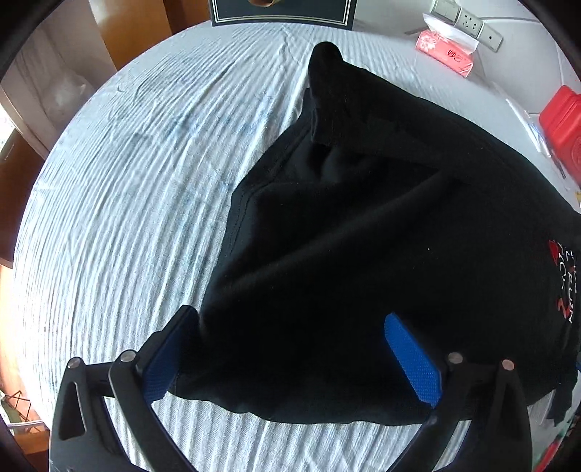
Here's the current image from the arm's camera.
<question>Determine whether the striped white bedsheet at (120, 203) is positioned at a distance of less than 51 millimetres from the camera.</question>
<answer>no</answer>
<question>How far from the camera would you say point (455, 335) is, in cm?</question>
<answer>~9.6 centimetres</answer>
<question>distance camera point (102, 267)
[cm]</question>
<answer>~10.7 centimetres</answer>
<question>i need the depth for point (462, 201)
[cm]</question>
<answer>~12.1 centimetres</answer>
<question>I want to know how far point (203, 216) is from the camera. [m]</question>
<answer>~0.119 metres</answer>
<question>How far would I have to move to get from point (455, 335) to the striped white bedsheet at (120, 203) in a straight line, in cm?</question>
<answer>~23.3 centimetres</answer>
